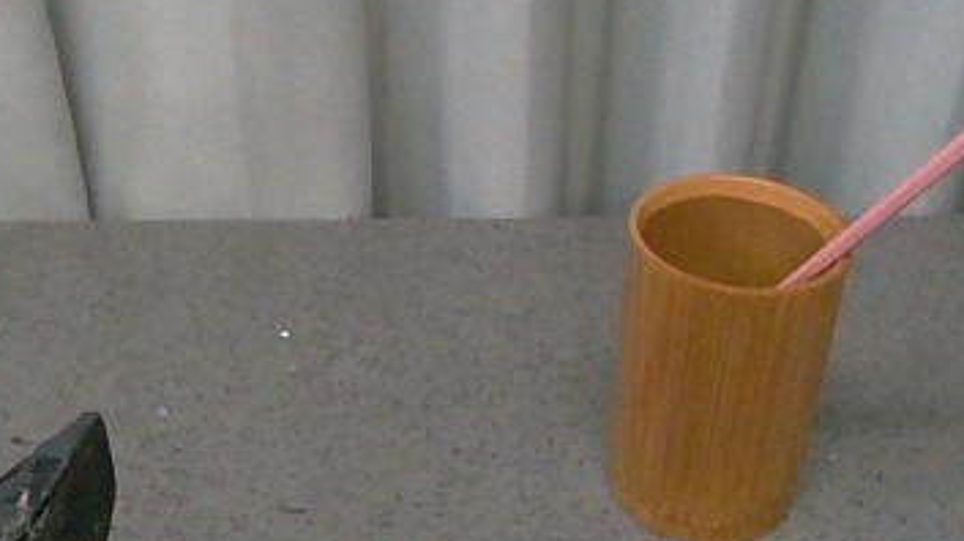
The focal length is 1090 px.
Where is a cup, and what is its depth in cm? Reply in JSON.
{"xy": [725, 351], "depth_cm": 38.5}
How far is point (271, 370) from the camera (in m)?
0.531
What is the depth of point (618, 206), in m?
0.690
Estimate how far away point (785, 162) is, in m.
0.697
